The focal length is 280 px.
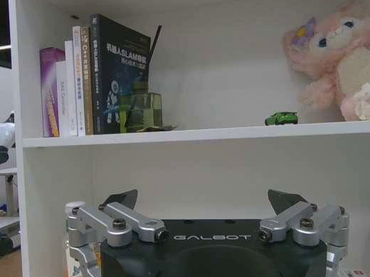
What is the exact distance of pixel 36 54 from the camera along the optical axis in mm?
636

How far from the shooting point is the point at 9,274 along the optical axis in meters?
2.281

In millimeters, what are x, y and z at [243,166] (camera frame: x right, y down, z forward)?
(146, 70, 707)

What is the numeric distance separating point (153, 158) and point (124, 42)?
307mm

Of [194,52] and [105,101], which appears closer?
[105,101]

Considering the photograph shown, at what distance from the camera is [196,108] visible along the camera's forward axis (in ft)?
2.402

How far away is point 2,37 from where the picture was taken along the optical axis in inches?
236.96

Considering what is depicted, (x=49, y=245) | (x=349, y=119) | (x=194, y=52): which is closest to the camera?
(x=349, y=119)

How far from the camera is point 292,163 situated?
2.217 feet

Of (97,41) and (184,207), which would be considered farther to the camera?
(184,207)

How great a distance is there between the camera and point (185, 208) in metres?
0.752

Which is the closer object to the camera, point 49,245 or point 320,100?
point 320,100

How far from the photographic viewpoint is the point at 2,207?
3.397 m

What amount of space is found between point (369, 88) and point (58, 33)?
0.698 meters

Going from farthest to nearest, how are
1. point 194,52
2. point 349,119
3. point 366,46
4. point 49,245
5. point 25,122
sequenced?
point 194,52
point 49,245
point 25,122
point 366,46
point 349,119

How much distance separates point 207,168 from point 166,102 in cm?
20.4

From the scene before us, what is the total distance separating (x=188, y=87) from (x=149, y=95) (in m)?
0.144

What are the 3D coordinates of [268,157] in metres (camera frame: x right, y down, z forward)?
(0.206, 0.048, 0.690)

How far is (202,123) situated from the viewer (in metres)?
0.730

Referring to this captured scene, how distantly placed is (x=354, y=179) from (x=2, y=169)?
371.2 centimetres

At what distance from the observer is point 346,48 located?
0.543m

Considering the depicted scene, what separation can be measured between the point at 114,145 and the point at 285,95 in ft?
1.561

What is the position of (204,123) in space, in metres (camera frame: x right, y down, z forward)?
(0.051, -0.040, 0.728)
